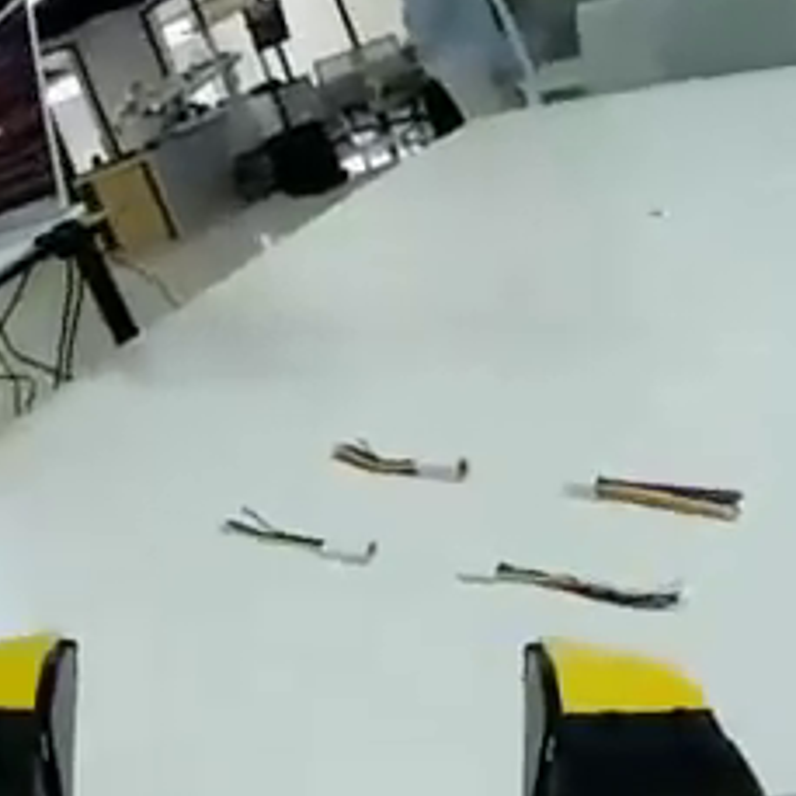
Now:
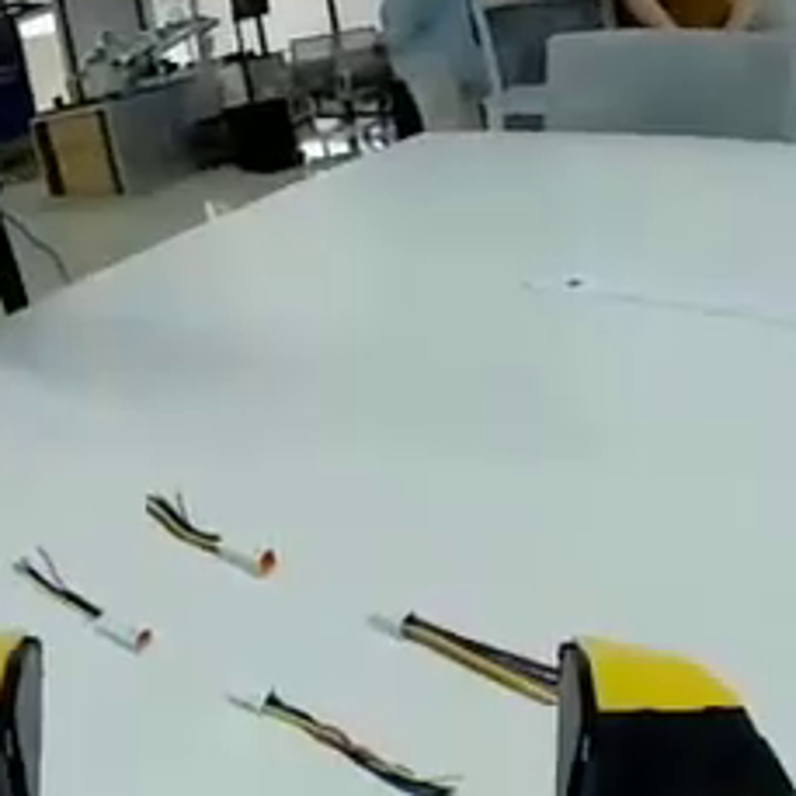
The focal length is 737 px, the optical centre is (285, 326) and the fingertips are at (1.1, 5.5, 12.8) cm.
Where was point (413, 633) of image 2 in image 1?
[607, 491]
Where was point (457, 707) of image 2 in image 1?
[665, 536]
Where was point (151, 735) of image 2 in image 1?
[393, 619]
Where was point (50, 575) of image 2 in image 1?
[260, 525]
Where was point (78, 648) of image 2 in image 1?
[300, 575]
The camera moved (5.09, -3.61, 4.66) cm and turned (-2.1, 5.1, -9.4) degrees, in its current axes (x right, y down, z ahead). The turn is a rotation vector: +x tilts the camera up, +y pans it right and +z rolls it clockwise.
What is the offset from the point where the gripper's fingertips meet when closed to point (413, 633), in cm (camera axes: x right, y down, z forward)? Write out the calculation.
Match in image 1: (607, 491)
Lens distortion: noticeable, but triangulation still works here
Corrected for the turn = (607, 491) rotated by (2.1, -5.1, 9.4) degrees = (502, 501)
Disparity in y = 501 - 633 = -132 px
Pixels from centre = 501 - 326 = 175 px
Depth = (focal length * move down - pixels from centre * move ahead) / disparity = (737 * (-3.61) - 175 * 4.66) / (-132) = (-2660.57 - 815.5) / (-132) = -3476.07 / (-132) = 26.3 cm
Right of the camera ≈ 4.9 cm
Down from the camera ≈ 11.9 cm
From the fingertips = (right, down, depth) - fingertips = (4.9, 11.9, 26.3) - (1.1, 5.5, 12.8) = (3.8, 6.4, 13.5) cm
Between the fingers? no
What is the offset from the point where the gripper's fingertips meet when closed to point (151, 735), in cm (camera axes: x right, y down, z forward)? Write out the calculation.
Match in image 1: (393, 619)
Lens distortion: too large to triangulate
Estimated depth ≈ 23.3 cm
Right of the camera ≈ -4.8 cm
Down from the camera ≈ 14.8 cm
From the fingertips = (right, down, depth) - fingertips = (-4.8, 14.8, 23.3) - (1.1, 5.5, 12.8) = (-5.9, 9.3, 10.5) cm
Between the fingers? no
